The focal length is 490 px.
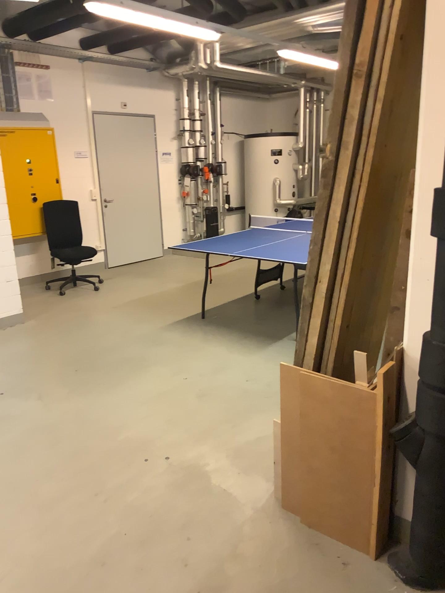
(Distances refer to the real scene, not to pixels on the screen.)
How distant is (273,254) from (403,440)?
2709 millimetres

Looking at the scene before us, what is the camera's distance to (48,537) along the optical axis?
2084 millimetres

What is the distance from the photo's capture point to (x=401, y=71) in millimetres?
1790

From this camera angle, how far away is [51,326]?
15.5 feet

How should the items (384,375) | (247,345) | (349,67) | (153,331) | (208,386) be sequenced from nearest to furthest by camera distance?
(349,67)
(384,375)
(208,386)
(247,345)
(153,331)

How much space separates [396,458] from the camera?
190 cm

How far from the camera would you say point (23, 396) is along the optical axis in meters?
3.37

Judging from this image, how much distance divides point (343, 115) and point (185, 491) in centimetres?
179

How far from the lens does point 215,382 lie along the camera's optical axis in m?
3.49

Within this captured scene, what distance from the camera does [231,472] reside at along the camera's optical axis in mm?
2467

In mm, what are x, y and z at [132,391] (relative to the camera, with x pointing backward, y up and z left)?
(-3391, -701, 617)

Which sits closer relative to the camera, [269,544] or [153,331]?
[269,544]

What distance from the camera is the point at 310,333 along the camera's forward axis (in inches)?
81.1

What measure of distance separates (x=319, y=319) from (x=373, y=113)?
81 cm

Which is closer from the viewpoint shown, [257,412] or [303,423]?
[303,423]

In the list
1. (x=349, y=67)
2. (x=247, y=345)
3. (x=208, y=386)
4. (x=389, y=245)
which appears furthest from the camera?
(x=247, y=345)

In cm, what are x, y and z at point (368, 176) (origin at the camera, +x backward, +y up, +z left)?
(-180, 42, -54)

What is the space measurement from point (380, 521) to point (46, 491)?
1.54 meters

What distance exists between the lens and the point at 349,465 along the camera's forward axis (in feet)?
6.26

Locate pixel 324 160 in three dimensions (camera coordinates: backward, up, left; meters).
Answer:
(-1.83, 0.48, -0.38)

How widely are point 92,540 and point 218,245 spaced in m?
3.07

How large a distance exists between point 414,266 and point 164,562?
59.9 inches
